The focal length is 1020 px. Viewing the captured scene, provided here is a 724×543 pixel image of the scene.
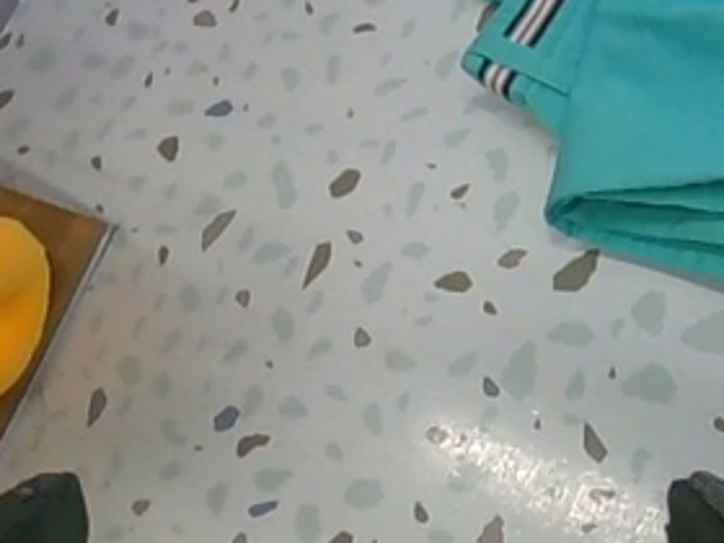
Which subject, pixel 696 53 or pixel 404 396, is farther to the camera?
pixel 404 396

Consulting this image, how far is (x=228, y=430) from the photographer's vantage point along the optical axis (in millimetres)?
504

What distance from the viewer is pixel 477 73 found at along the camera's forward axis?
48.0cm

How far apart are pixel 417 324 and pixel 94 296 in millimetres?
212

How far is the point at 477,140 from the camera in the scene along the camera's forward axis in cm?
50.4

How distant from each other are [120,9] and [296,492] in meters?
0.37

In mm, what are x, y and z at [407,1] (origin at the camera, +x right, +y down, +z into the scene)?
(25, -144, 564)

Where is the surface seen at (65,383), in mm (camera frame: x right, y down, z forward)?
(-166, 64, 570)

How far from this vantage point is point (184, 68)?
629 mm

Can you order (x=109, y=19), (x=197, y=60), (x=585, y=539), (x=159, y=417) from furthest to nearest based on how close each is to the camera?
(x=109, y=19)
(x=197, y=60)
(x=159, y=417)
(x=585, y=539)

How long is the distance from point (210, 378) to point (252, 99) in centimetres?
16.7

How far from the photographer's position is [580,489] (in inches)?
16.04

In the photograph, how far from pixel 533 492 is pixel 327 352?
12.9 cm

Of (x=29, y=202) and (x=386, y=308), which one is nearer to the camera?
(x=386, y=308)

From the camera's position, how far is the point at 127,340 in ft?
1.84

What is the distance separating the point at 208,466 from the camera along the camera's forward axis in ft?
1.64

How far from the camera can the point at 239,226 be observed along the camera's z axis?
555 millimetres

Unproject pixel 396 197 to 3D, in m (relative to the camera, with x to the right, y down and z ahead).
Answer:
(0.017, -0.036, 0.513)

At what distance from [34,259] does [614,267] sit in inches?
12.08

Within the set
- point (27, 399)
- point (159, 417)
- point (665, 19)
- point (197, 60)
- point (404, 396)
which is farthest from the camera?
point (197, 60)

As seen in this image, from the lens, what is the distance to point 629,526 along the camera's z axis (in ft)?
1.29

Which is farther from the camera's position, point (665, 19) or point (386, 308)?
point (386, 308)

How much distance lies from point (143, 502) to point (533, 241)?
0.770ft
